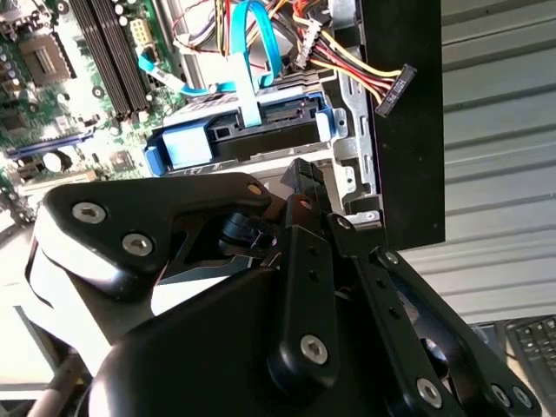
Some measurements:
How far back from the lens is the spot at (x=228, y=188), in centimetres? Answer: 11.1 centimetres.
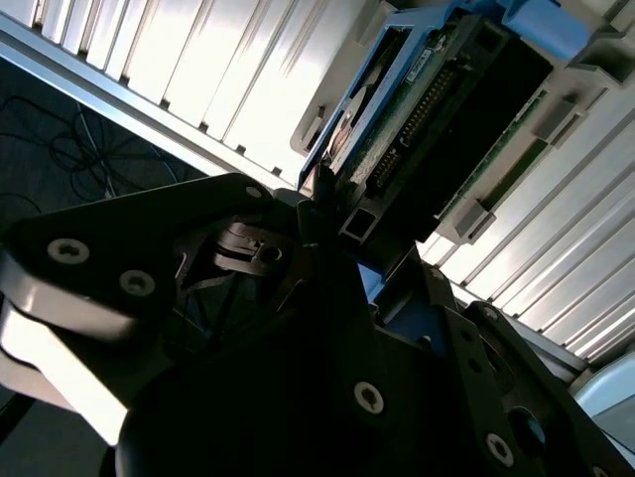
How far back from the lens is the spot at (x=374, y=198), in centimetres? Answer: 11.7 centimetres.
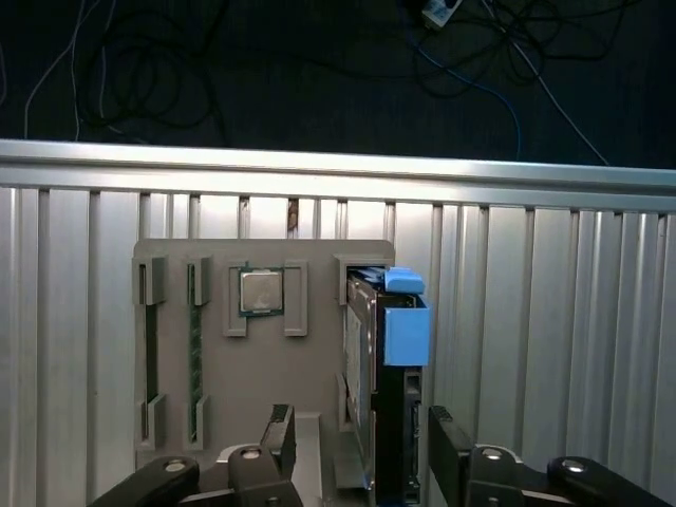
How far back from the lens is the spot at (x=562, y=154), in centimetres? Answer: 118.5 centimetres.
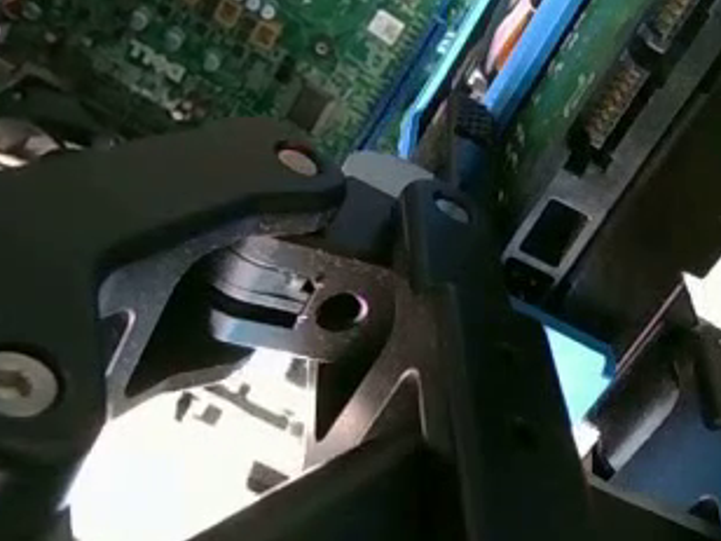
How far back from the lens is the spot at (x=410, y=514), in centimetres? Answer: 7.9 centimetres.
